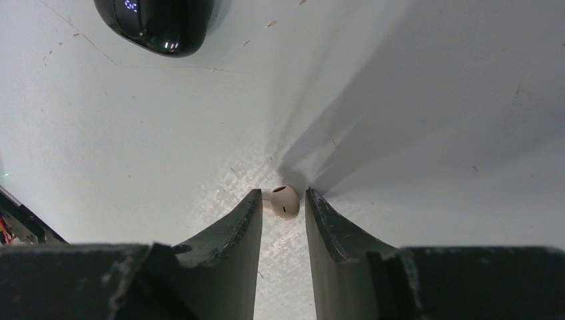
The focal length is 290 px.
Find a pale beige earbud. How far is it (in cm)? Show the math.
Pixel: (283, 205)
Edges: (272, 192), (297, 214)
Size in the image = √((297 - 272)² + (214 - 192)²) = 33 px
Real size ≈ 1.8 cm
Distance = focal length · real size / size in the image = 290 · 1.8 / 33 = 15.8 cm
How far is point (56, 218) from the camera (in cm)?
33.2
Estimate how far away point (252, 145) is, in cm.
15.0
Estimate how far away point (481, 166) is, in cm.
10.7
